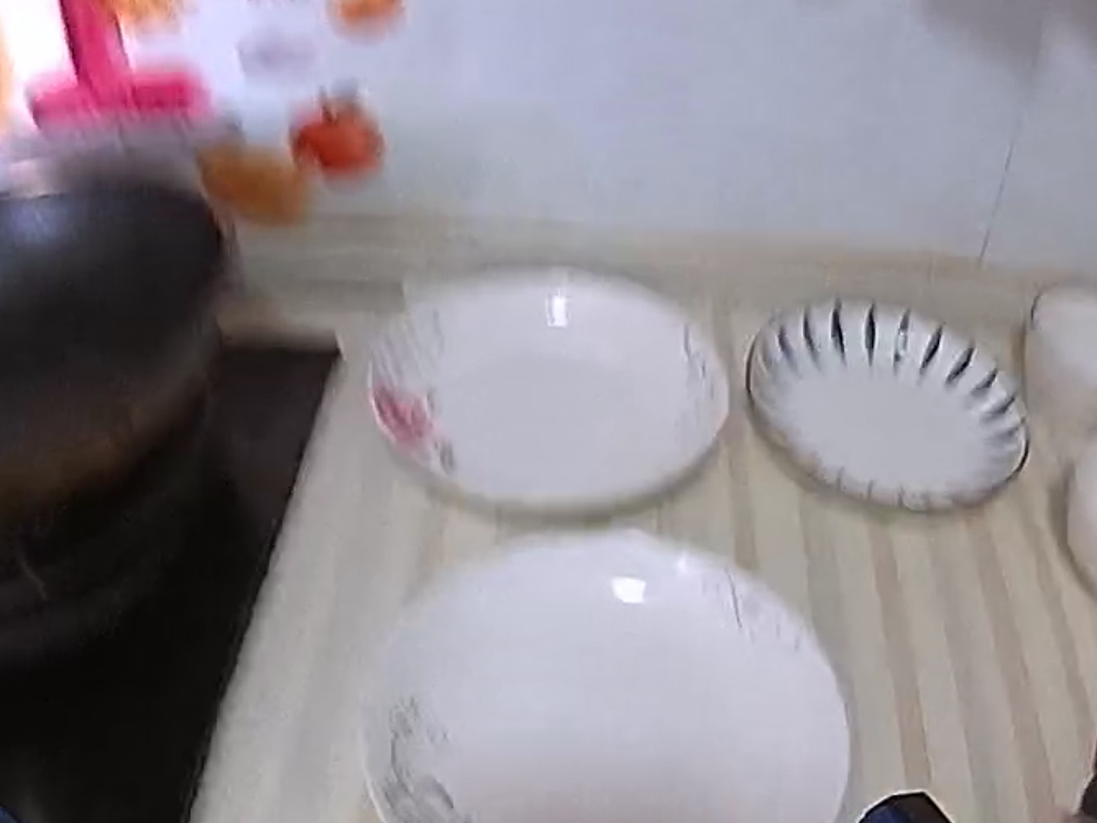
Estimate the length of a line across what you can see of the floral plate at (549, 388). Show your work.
True size ≈ 21.0 cm
Opposite edges: (368, 394), (729, 394)
Size in pixels = 729 − 368 = 361 px
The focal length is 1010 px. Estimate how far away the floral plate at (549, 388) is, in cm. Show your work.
Depth = focal length × true size / size in pixels = 1010 × 21.0 / 361 = 58.8 cm
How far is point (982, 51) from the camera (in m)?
0.500
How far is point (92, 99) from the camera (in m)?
0.593
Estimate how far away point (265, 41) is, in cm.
55.9
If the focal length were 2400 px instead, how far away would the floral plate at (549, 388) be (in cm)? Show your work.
Depth = focal length × true size / size in pixels = 2400 × 21.0 / 361 = 139.6 cm
